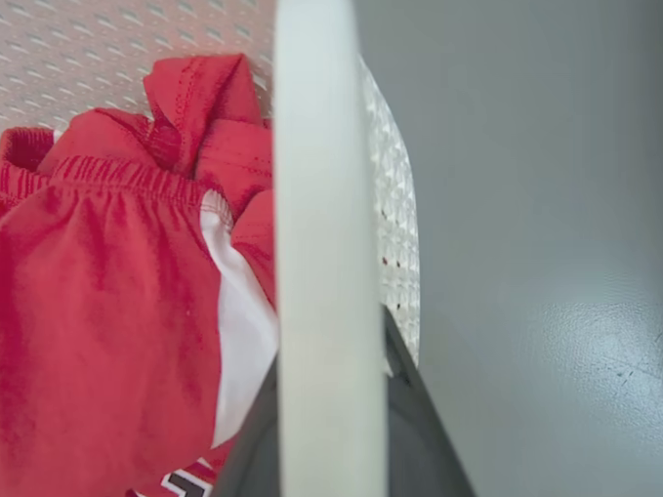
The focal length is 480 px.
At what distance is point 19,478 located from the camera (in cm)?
13.6

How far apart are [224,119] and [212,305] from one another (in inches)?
2.65

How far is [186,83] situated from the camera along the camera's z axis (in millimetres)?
165

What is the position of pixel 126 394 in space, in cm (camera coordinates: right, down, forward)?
(-6.1, 4.4, 14.0)

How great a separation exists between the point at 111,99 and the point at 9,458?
0.131 metres

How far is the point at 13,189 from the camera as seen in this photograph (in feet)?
0.534

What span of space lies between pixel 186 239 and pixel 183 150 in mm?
35

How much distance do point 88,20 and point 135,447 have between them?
13.7cm

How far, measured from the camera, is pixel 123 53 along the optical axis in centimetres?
16.9

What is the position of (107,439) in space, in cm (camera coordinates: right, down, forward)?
(-6.7, 5.7, 13.9)

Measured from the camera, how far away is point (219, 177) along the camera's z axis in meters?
0.168

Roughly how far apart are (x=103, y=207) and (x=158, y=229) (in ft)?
0.061

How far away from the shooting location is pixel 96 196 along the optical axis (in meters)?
0.153

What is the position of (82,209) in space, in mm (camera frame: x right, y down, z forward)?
(-78, -13, 150)

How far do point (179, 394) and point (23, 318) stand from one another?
0.177ft

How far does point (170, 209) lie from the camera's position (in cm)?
15.7

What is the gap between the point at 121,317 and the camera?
144mm

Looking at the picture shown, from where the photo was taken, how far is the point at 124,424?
0.458 feet
